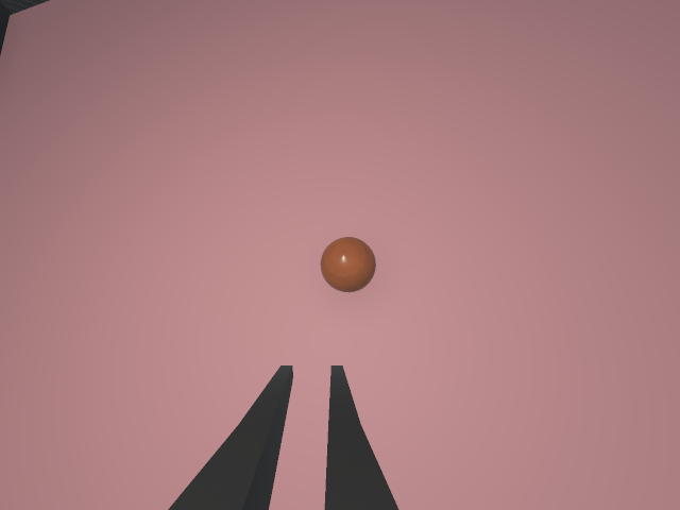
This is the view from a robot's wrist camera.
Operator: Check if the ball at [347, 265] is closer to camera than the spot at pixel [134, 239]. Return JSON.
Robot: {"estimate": true}
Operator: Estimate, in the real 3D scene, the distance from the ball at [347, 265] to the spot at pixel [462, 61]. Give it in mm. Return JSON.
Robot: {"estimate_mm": 344}
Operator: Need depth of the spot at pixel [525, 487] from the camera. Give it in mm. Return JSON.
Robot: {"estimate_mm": 284}
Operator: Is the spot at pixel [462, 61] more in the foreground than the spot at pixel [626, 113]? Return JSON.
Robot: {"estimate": false}
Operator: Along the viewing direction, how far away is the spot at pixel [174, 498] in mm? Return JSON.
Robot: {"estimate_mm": 325}
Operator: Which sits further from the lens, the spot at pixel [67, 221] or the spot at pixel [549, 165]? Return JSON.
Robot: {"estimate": "spot at pixel [67, 221]"}
